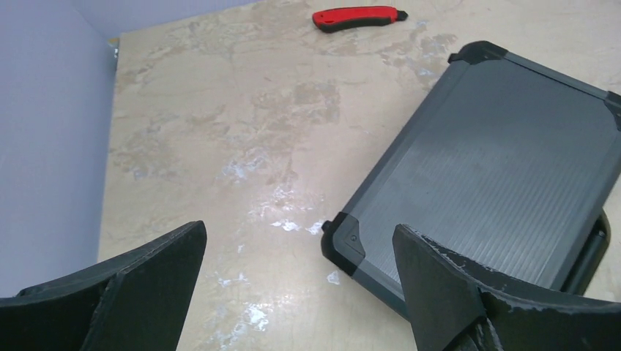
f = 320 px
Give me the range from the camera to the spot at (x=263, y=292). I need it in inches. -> approx. 16.2 in
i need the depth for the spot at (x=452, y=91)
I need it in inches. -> approx. 14.5 in
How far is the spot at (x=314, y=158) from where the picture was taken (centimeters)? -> approx. 46.9 cm
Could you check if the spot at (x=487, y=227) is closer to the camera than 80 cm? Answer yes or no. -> yes
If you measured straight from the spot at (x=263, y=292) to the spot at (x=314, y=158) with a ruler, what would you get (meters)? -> approx. 0.200 m
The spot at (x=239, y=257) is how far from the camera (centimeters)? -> approx. 43.2 cm
